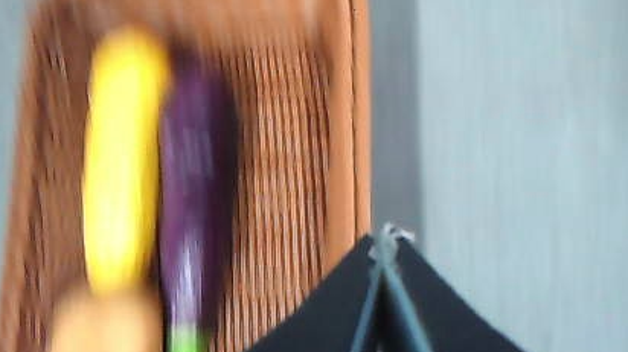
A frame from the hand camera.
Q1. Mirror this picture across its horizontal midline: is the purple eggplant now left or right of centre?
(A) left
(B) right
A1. (A) left

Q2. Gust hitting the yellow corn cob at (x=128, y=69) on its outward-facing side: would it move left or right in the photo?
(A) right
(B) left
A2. (A) right

